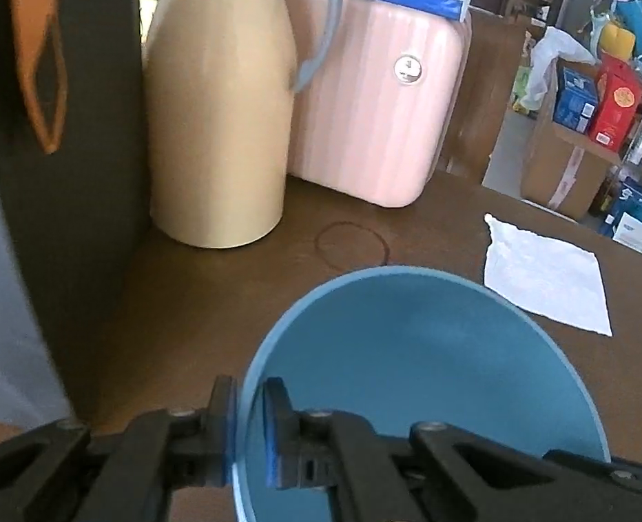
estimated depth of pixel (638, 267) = 61.4 centimetres
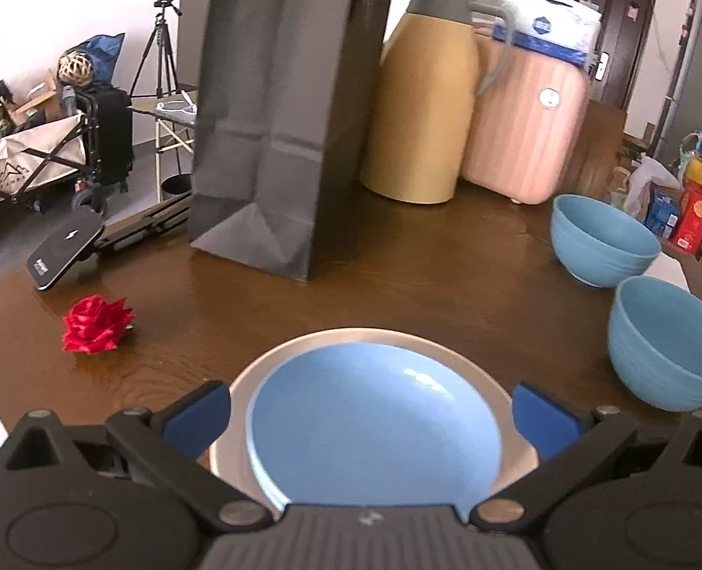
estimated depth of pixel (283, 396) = 27.1 centimetres
